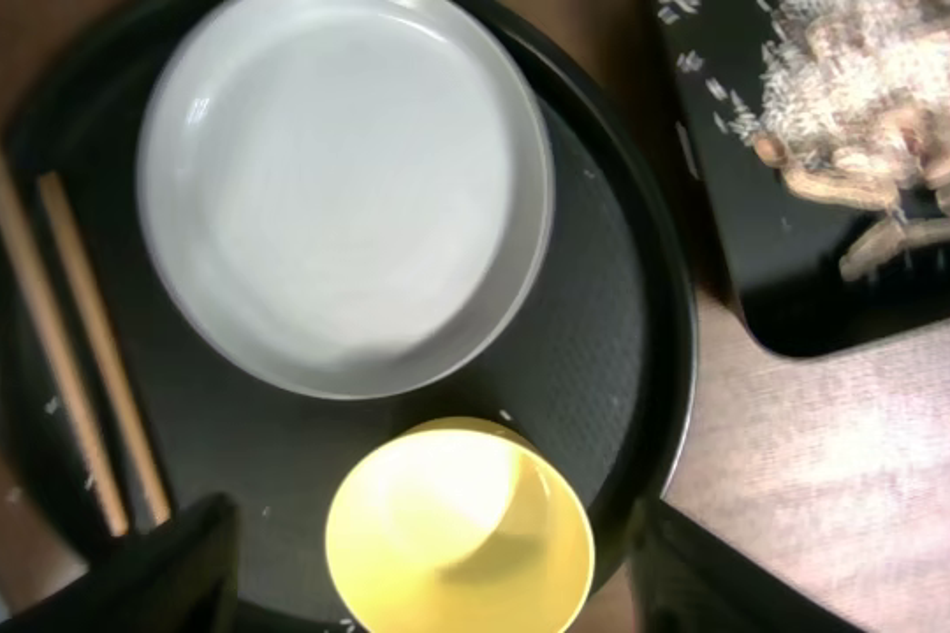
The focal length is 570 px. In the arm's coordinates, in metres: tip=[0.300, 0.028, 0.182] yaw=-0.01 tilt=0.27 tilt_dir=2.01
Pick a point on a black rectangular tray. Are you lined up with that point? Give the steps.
Black rectangular tray: pixel (815, 315)
Where the gripper would land: (476, 321)
Gap right in the image ~ 0.152 m
Gap up in the image ~ 0.007 m
Image right, in the arm's axes = (cos(yaw), sin(yaw)) = (cos(-0.01), sin(-0.01)) = (1.000, -0.010)
Image up, in the arm's axes = (-sin(yaw), cos(yaw)) = (0.010, 1.000)
Move = gap right * image right + gap up * image up = 0.152 * (1.000, -0.010) + 0.007 * (0.010, 1.000) = (0.152, 0.005) m
Target = tip + move = (0.300, 0.028) + (0.152, 0.005) = (0.452, 0.033) m
Length of the move = sqrt(0.152**2 + 0.005**2) = 0.152 m
Lined up (within 0.02 m)? 0.152 >= 0.02, so no
